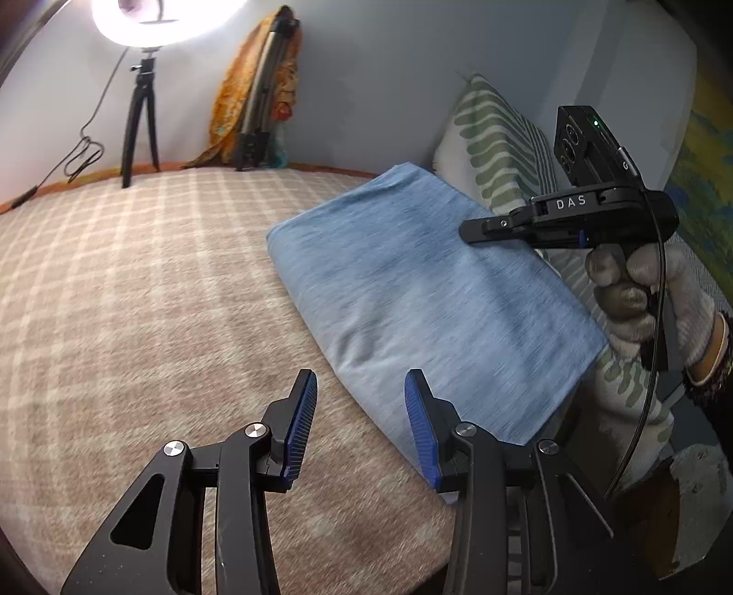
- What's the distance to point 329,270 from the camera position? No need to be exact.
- Roughly 20 cm.
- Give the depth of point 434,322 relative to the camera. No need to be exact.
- Roughly 17 cm.
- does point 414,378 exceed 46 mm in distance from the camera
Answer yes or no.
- Yes.
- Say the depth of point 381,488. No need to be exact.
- Roughly 14 cm.
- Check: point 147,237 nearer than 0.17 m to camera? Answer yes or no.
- No.
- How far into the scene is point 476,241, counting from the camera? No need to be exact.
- Roughly 20 cm.
